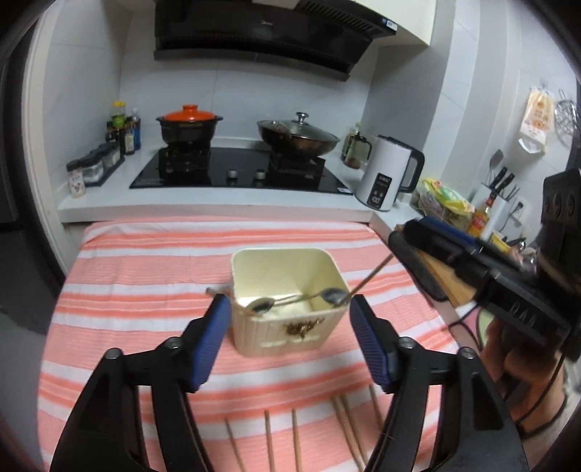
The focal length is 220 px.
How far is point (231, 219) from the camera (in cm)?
57.2
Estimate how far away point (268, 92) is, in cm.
88.4
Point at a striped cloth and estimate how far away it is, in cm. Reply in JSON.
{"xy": [145, 261], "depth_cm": 41.4}
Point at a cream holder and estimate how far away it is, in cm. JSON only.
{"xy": [287, 287], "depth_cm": 41.0}
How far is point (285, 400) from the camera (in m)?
0.27
